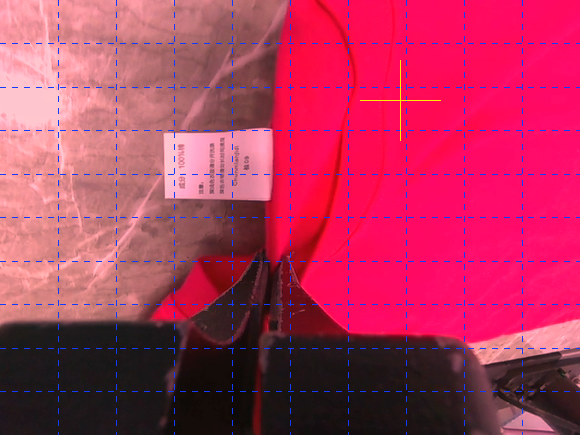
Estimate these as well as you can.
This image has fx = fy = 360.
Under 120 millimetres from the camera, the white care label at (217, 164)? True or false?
false
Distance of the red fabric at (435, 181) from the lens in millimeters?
around 193 millimetres
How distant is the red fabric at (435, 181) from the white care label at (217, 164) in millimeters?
around 118 millimetres
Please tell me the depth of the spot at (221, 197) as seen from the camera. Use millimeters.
around 158 millimetres
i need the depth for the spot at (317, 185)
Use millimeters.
around 161 millimetres
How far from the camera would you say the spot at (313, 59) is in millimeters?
around 136 millimetres
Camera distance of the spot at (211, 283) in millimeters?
around 163 millimetres
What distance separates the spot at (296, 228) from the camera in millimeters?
around 161 millimetres
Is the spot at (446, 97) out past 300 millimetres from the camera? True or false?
false
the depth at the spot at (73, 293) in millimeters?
around 160 millimetres
